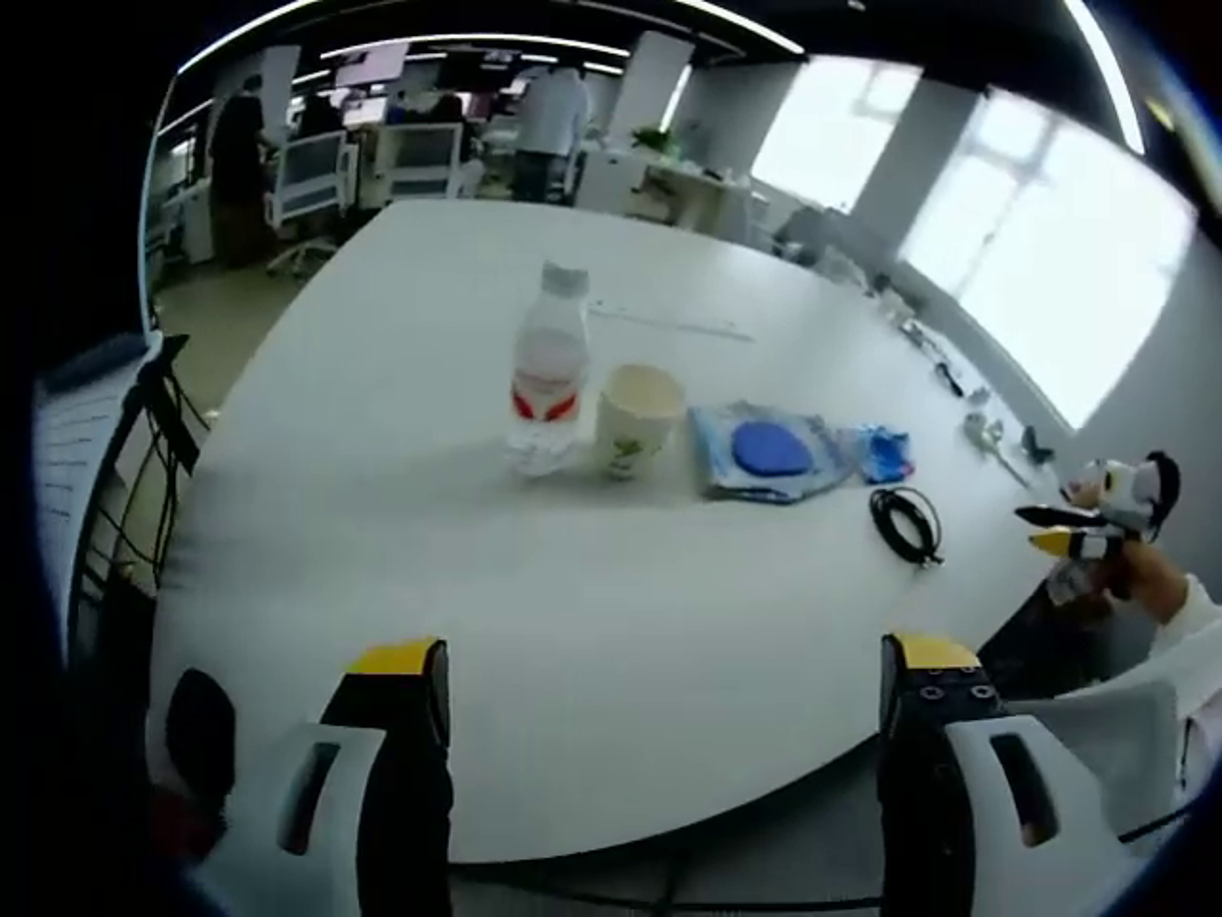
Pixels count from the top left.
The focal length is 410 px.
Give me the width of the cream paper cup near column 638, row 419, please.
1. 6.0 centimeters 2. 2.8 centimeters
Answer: 1
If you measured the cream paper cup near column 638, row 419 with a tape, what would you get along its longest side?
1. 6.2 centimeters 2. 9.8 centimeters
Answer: 2
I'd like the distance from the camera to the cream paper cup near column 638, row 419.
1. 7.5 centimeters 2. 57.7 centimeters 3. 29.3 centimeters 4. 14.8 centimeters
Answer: 3
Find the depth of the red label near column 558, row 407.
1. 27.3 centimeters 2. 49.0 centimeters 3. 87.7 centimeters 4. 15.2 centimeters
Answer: 1
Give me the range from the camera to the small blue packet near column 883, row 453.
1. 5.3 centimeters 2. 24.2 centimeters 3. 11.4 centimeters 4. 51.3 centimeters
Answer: 4
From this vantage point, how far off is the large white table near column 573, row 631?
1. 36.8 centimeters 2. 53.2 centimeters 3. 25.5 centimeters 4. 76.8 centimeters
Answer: 3
